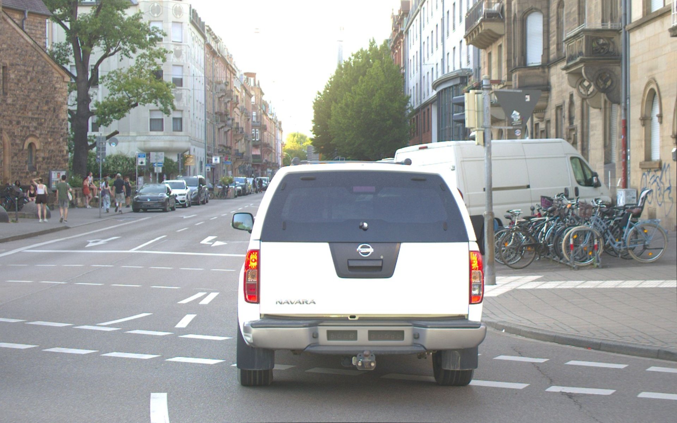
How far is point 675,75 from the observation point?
29.5 metres

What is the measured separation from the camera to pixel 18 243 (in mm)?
32393

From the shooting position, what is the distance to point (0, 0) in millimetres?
56737

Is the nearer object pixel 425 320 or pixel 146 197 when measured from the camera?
pixel 425 320

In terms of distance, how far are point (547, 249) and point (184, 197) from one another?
44381 mm

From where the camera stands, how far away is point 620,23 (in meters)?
35.0

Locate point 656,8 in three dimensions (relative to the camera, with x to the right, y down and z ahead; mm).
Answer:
(8319, -5133, 31421)

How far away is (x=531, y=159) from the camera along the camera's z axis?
87.1ft

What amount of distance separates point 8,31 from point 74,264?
36.2 metres

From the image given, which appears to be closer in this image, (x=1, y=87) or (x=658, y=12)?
(x=658, y=12)

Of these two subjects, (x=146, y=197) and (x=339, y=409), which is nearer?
(x=339, y=409)

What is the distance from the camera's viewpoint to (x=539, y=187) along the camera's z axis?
2660 cm

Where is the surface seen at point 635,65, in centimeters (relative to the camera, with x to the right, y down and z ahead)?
(820, -386, 3311)

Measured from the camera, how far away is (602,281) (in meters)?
18.3

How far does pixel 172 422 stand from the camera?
8113 millimetres

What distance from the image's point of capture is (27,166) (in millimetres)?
60198

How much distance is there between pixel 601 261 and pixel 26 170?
43888 mm

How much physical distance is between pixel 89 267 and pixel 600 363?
1409 centimetres

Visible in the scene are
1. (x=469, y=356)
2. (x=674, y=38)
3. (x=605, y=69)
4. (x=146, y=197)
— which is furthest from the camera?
(x=146, y=197)

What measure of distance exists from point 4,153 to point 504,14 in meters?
24.2

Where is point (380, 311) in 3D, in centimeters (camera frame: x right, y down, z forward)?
(30, 71, 829)

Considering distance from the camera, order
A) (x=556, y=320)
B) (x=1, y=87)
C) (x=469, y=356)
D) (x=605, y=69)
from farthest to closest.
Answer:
(x=1, y=87) → (x=605, y=69) → (x=556, y=320) → (x=469, y=356)

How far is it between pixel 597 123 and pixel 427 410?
3154cm
